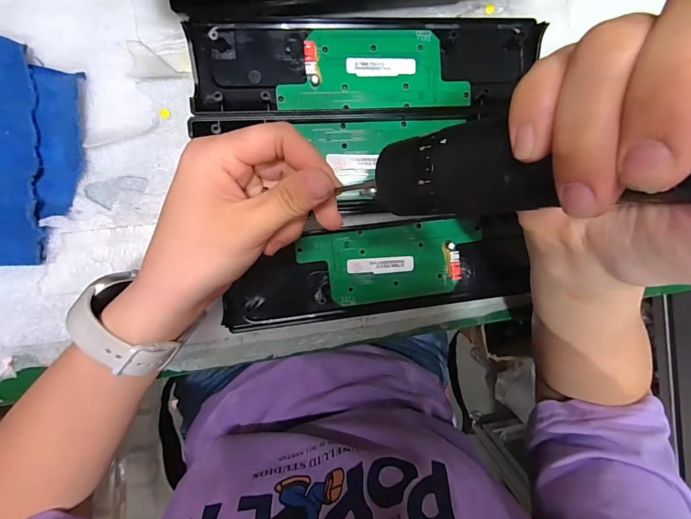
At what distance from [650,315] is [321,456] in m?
0.385

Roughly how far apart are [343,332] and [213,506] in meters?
0.139

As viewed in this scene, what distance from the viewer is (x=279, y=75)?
266 millimetres

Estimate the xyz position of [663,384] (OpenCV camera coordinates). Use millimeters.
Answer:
(352, 138, 392)

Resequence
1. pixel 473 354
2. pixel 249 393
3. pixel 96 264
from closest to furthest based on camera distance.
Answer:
pixel 96 264
pixel 249 393
pixel 473 354

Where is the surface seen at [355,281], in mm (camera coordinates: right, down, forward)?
(8, 16, 274)

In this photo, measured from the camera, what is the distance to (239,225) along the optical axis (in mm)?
194

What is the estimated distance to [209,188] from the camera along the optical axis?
18.9 centimetres

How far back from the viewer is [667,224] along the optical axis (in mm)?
101

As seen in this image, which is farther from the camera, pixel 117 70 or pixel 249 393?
pixel 249 393

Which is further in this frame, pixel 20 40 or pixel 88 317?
pixel 20 40

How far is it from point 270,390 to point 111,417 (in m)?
0.151

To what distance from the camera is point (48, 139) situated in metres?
0.264

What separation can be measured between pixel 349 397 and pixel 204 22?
1.087ft

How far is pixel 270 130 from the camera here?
19.2cm

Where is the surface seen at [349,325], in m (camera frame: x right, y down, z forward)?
(0.004, 0.051, 0.293)

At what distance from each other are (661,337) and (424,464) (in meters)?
0.329

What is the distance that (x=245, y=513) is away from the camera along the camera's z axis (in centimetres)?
24.2

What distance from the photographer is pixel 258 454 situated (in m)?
0.288

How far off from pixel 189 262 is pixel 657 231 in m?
0.192

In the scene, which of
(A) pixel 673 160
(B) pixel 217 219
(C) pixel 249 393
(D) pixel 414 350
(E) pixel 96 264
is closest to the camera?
(A) pixel 673 160

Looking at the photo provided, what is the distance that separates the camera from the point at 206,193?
0.620ft

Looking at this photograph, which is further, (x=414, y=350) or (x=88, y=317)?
(x=414, y=350)
